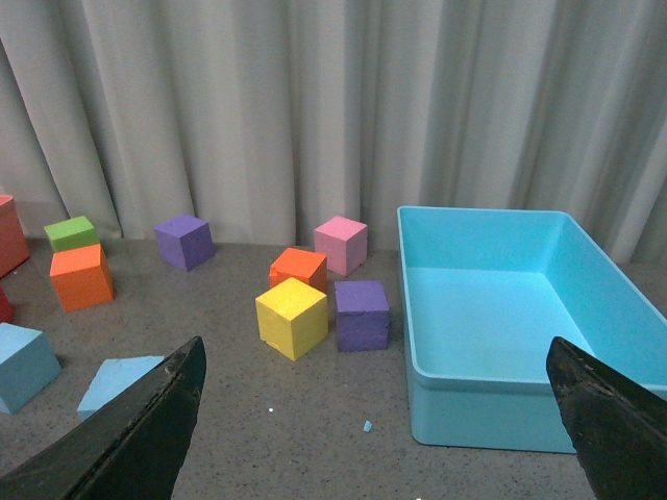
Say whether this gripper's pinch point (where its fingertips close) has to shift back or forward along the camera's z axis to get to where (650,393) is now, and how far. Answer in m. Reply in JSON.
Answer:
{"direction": "back", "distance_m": 0.022}

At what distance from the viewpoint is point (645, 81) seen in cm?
59.1

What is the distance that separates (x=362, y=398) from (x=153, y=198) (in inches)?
18.49

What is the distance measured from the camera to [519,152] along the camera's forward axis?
0.622 meters

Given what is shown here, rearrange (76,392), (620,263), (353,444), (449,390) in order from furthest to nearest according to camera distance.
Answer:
1. (620,263)
2. (76,392)
3. (353,444)
4. (449,390)

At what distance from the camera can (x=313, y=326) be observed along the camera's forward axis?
18.92 inches

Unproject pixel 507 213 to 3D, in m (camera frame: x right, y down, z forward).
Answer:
(0.252, -0.062, 0.604)

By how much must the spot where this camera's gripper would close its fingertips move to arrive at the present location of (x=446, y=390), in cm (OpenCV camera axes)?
(8.2, 8.5, 22.9)

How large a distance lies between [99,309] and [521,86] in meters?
0.662

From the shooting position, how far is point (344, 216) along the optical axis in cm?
68.5

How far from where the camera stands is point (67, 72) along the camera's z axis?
1.938 feet

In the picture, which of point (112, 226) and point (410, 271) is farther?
point (112, 226)

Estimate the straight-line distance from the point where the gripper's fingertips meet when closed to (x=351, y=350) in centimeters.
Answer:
40.1

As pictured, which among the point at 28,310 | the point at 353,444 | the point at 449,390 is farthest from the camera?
the point at 28,310

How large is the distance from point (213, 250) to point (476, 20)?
524mm

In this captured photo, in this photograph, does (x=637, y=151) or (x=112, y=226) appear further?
(x=112, y=226)

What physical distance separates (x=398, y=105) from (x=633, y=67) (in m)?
0.317

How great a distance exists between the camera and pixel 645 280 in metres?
0.633

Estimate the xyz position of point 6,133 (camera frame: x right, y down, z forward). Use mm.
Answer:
(-509, -189, 639)

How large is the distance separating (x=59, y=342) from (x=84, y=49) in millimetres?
408

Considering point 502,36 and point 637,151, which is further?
point 637,151

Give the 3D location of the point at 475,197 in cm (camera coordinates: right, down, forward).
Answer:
(23.8, -9.7, 69.5)

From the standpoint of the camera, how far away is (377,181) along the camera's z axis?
696 mm

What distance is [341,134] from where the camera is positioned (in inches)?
24.20

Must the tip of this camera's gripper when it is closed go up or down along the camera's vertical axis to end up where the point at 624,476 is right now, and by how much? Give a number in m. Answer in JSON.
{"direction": "down", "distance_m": 0.019}

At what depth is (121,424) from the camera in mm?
69

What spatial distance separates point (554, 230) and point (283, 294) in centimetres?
40.7
